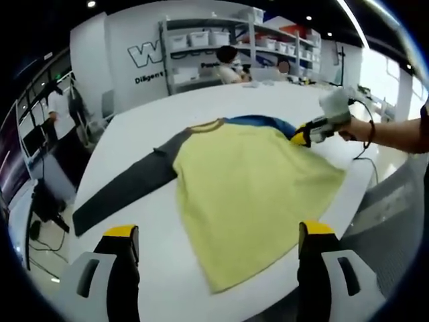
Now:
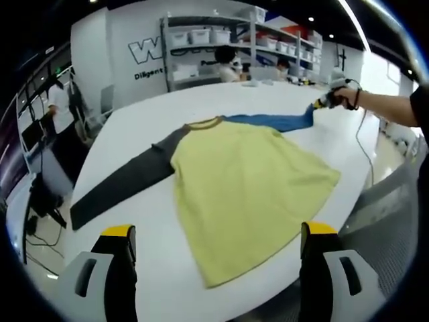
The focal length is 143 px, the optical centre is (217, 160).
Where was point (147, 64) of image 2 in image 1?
[147, 68]
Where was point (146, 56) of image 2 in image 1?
[146, 59]
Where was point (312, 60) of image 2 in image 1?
[311, 59]
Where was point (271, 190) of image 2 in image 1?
[275, 192]
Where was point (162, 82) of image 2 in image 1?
[163, 85]
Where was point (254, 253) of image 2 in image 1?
[260, 256]
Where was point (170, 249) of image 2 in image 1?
[175, 254]
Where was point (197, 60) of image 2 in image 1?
[197, 62]
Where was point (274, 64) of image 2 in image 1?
[274, 64]
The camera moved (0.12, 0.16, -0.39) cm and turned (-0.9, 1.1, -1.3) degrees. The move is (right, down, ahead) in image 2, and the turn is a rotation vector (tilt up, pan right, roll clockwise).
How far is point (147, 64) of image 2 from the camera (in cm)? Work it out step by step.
In image 1: (147, 68)
Lens distortion: too large to triangulate
Depth by eye: about 184.6 cm
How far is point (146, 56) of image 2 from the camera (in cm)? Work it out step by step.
In image 1: (146, 59)
Lens distortion: too large to triangulate
Depth by eye: about 174.0 cm
